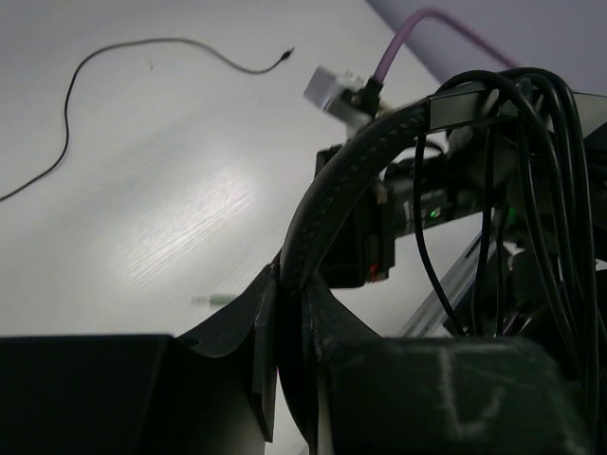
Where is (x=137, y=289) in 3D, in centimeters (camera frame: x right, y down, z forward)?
(-18.9, 6.4, 41.5)

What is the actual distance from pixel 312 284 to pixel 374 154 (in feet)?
0.143

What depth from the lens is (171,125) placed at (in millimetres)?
495

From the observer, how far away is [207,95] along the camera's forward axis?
53.0cm

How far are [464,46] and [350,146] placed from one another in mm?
696

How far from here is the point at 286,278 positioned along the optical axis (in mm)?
115

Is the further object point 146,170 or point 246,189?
point 246,189

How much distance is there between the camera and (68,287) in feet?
1.286

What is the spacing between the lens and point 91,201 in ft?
1.406

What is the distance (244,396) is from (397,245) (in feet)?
1.707

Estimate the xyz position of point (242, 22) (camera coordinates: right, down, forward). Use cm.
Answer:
(-10.4, -34.3, 59.9)

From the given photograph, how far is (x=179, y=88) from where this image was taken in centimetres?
51.8

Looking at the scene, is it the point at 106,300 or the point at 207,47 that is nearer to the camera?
the point at 106,300

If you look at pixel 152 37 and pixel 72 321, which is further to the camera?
pixel 152 37

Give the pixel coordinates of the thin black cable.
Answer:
[530, 191]

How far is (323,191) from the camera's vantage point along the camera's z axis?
0.112m

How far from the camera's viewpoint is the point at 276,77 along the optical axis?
58.5cm

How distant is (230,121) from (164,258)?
0.218 m
